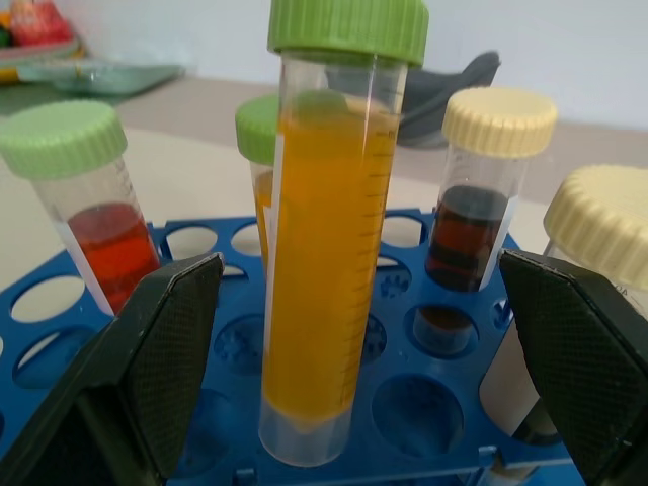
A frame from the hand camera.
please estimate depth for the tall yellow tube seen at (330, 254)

The distance from the camera to the tall yellow tube seen at (330, 254) comes out to 89mm.

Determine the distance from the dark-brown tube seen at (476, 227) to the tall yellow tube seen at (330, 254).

The Euclidean distance from the dark-brown tube seen at (476, 227) to the tall yellow tube seen at (330, 254) measures 85mm.

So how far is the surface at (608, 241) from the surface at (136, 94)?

As the crow flies, the surface at (608, 241) to the surface at (136, 94) is 579mm.

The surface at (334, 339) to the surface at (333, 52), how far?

The 3D distance between the surface at (334, 339) and the surface at (333, 52) comes to 63mm.

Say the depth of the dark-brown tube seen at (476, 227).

The camera depth at the dark-brown tube seen at (476, 227) is 152mm.

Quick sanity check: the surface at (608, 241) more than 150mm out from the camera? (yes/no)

No

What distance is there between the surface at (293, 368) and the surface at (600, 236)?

The distance from the surface at (293, 368) to the surface at (600, 236) is 76mm.

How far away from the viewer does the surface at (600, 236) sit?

The surface at (600, 236) appears at a camera distance of 86mm.

